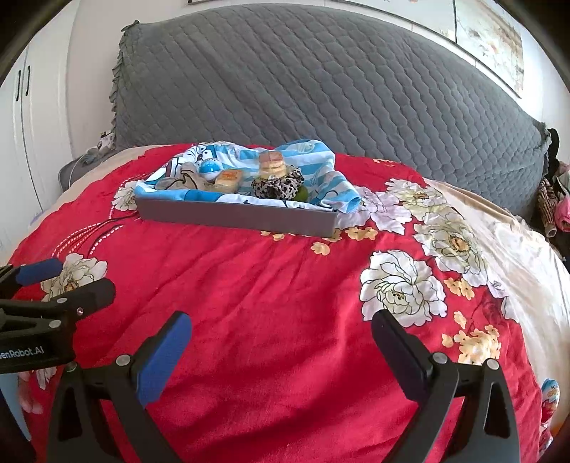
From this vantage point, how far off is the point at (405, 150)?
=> 589 mm.
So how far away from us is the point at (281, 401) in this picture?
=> 121 mm.
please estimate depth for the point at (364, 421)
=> 104 mm.
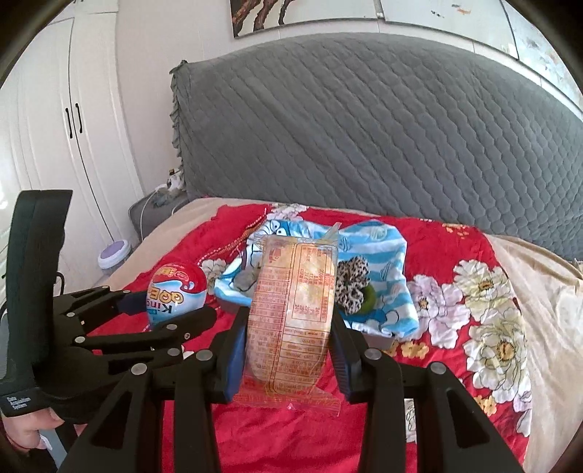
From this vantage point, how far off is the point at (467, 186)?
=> 480 mm.
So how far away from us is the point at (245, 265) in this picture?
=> 427 mm.
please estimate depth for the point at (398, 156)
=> 533 mm.
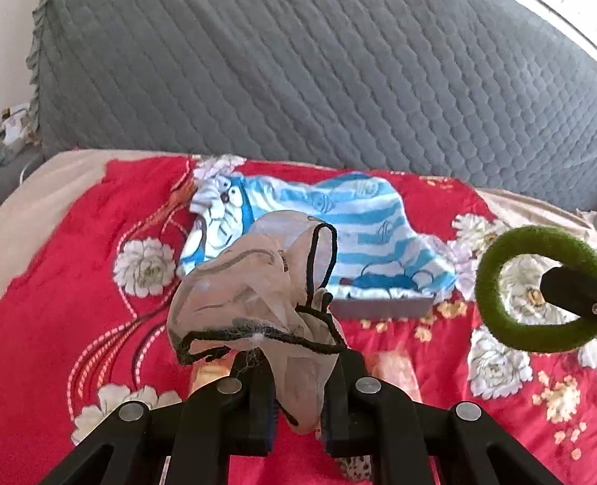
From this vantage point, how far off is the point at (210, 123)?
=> 660 mm.
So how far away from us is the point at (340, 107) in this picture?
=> 674 mm.
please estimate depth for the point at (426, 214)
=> 557 mm.
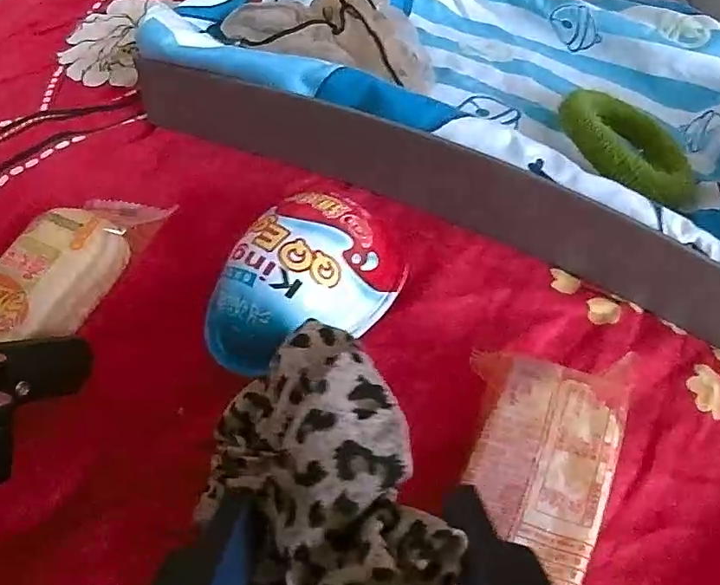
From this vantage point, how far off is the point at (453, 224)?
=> 209 mm.
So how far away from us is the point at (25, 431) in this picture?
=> 144 mm.
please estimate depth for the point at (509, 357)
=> 155 mm.
